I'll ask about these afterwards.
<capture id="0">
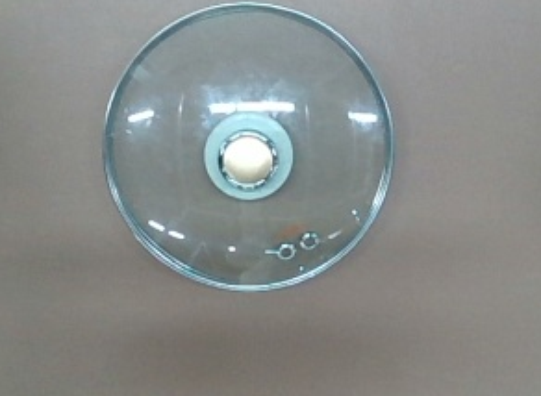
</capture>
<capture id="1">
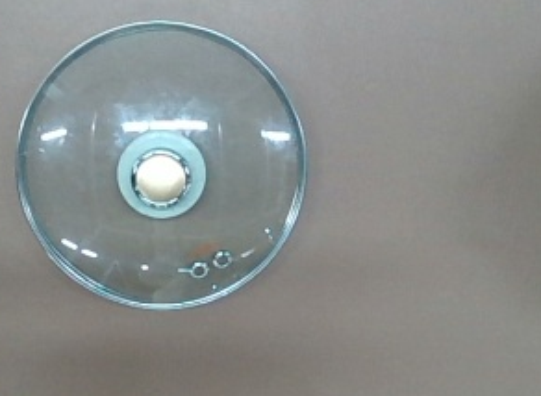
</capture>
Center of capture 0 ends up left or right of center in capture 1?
left

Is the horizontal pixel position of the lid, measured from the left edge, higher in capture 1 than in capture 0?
no

